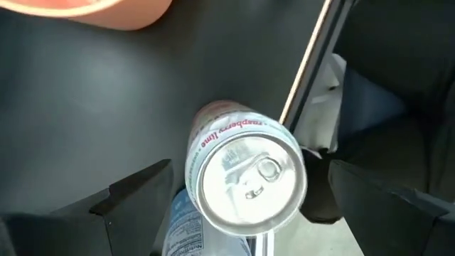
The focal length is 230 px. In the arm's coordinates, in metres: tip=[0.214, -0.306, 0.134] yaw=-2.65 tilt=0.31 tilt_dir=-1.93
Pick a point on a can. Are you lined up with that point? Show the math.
Can: at (245, 173)
Going straight down, the gripper lands at: (250, 170)
Offset right in the image ≈ -0.005 m
Offset up in the image ≈ 0.003 m
Image right, in the arm's axes = (cos(yaw), sin(yaw)) = (cos(-2.65), sin(-2.65)) = (-0.882, -0.472)
Image up, in the arm's axes = (-sin(yaw), cos(yaw)) = (0.472, -0.882)
Move = offset right * image right + offset up * image up = -0.005 * (-0.882, -0.472) + 0.003 * (0.472, -0.882) = (0.006, 0.000) m
Target = tip + move = (0.214, -0.306) + (0.006, 0.000) = (0.220, -0.306) m
Length of the move = sqrt(0.006^2 + 0.000^2) = 0.006 m
Lined up (within 0.02 m)? 0.006 < 0.02, so yes
